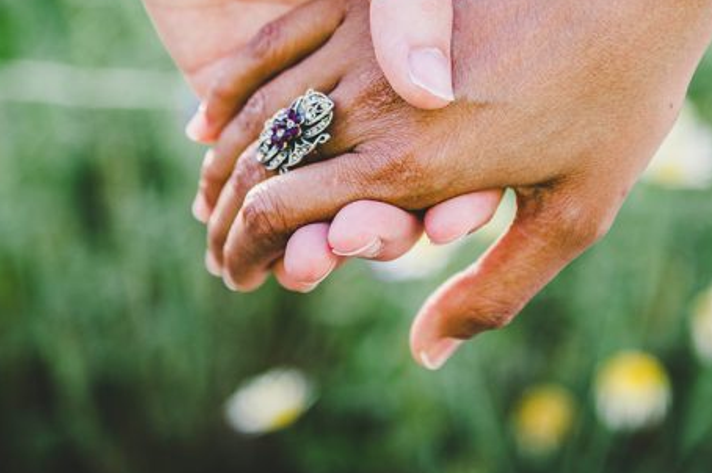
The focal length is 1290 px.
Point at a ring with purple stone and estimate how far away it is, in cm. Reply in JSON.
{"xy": [295, 132], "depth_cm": 32.3}
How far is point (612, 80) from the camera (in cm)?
31.2
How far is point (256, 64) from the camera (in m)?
0.347
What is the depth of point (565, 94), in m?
0.312
